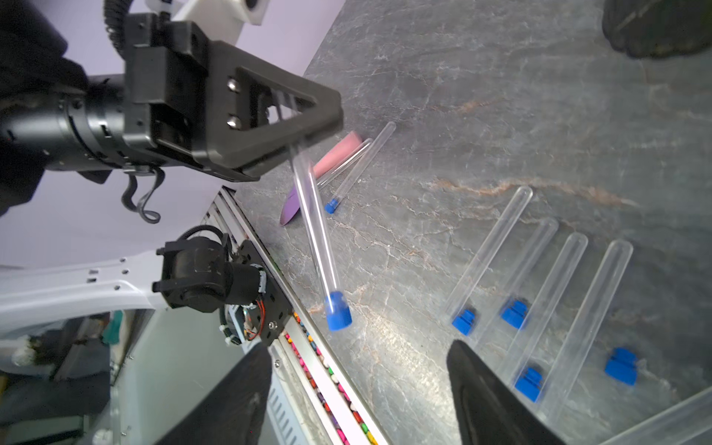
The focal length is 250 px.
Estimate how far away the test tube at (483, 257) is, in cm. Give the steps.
Real span ≈ 15.4 cm
Edges: (444, 322), (526, 186)
Span in pixels = sqrt((526 - 444)^2 + (322 - 186)^2) = 159 px
Distance from the camera = focal length * real span / span in pixels = 250 * 15.4 / 159 = 24.2 cm
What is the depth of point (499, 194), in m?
0.267
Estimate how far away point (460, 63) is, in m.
0.342
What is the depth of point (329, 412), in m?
0.308
